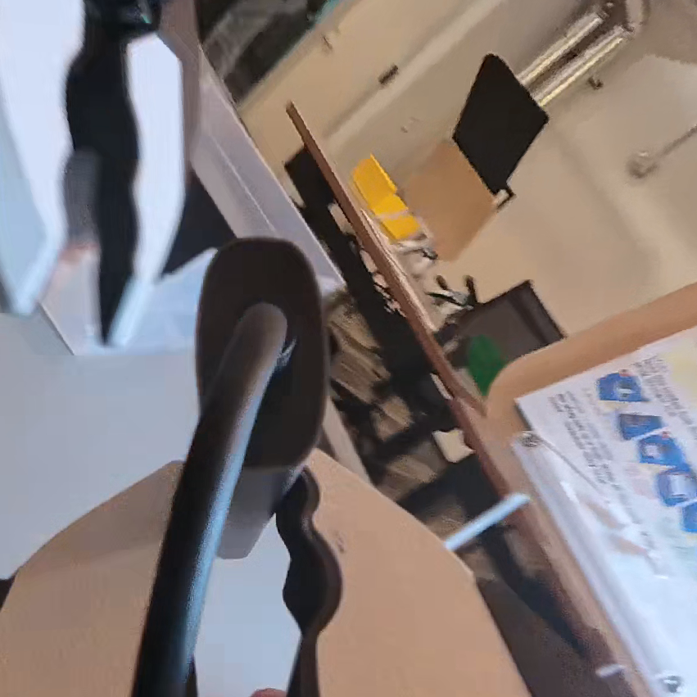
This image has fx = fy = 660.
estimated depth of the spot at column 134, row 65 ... 20.1 cm
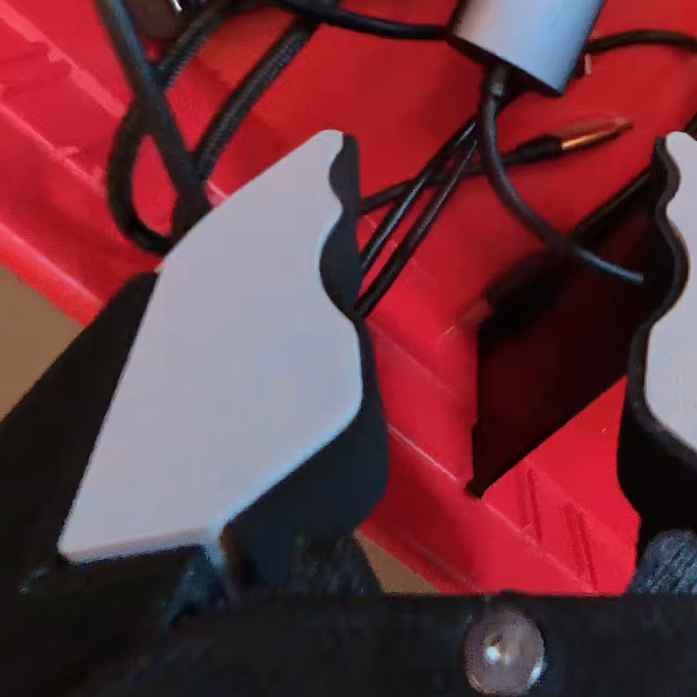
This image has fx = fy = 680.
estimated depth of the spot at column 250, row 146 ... 19.5 cm
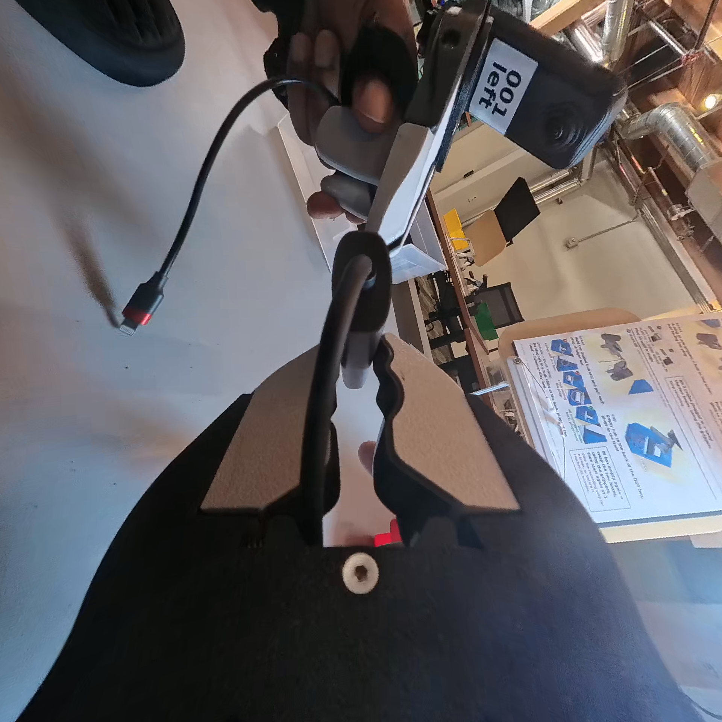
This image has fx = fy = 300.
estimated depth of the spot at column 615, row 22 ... 297.6 cm
